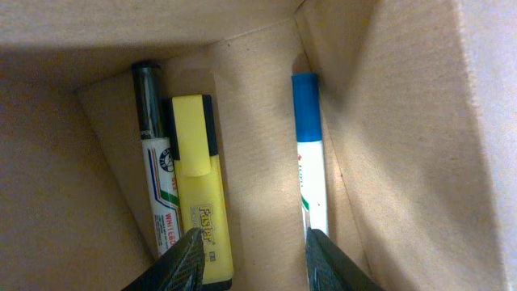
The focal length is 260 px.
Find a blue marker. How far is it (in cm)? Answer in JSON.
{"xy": [305, 92], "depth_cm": 14.5}
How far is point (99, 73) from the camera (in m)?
0.131
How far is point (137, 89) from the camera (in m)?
0.138
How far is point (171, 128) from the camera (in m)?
0.142
